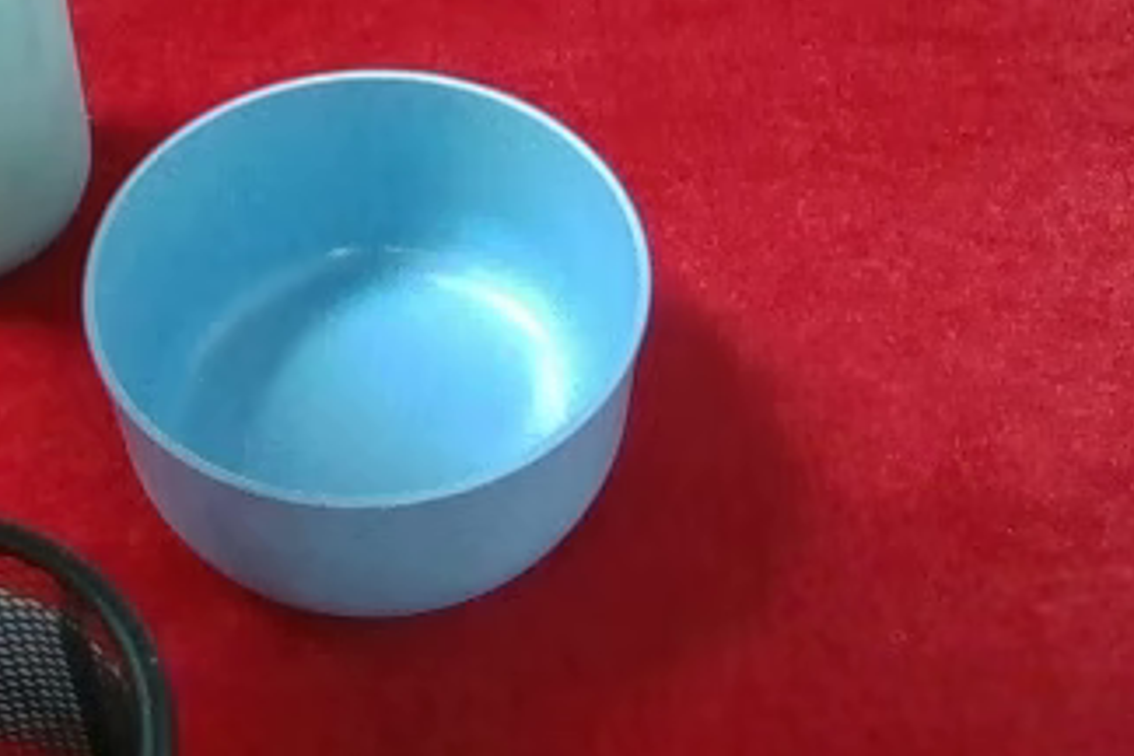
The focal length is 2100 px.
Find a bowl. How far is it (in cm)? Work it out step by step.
Pixel: (369, 330)
Edges: (367, 71), (367, 614)
Apparent span = 614 - 71 = 543 px
Actual span ≈ 11.0 cm
Distance = focal length · actual span / apparent span = 2100 · 11.0 / 543 = 42.5 cm
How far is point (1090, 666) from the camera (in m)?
0.385
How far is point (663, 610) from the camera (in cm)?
39.7
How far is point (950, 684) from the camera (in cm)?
38.4
